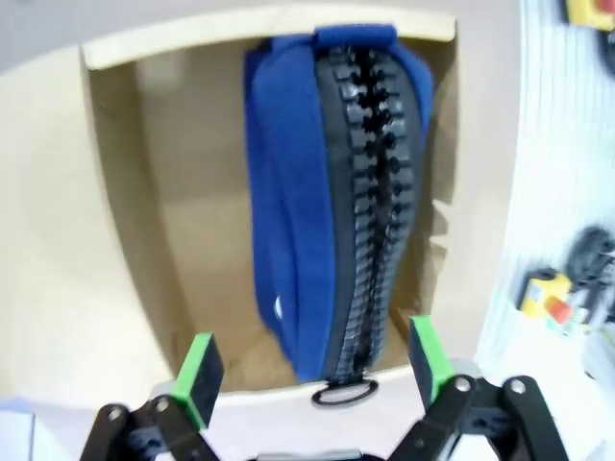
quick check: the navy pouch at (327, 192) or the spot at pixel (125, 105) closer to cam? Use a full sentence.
Between the navy pouch at (327, 192) and the spot at pixel (125, 105), the one closer to the camera is the navy pouch at (327, 192).

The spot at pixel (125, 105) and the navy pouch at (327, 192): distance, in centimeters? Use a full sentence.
The real-world distance between the spot at pixel (125, 105) and the navy pouch at (327, 192) is approximately 14.2cm.

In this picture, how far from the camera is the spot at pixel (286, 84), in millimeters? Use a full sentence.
The estimated depth of the spot at pixel (286, 84) from the camera is 116mm.

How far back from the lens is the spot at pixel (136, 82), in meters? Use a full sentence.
The spot at pixel (136, 82) has a depth from the camera of 0.199m.

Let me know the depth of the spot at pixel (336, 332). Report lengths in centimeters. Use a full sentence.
The spot at pixel (336, 332) appears at a camera distance of 17.2cm.

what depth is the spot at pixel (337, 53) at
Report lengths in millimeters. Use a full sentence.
The spot at pixel (337, 53) has a depth from the camera of 119mm.

